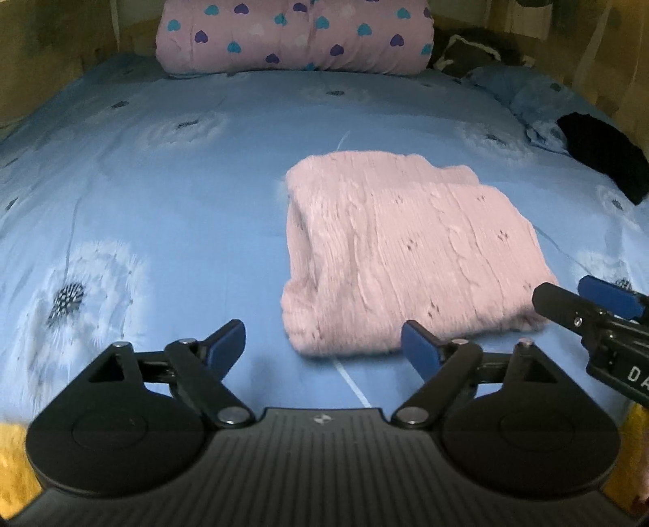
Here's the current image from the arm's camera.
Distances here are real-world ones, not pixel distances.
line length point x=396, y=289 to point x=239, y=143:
34.9 cm.
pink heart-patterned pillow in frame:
Yes.
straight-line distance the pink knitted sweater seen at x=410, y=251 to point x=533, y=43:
134.4 cm.
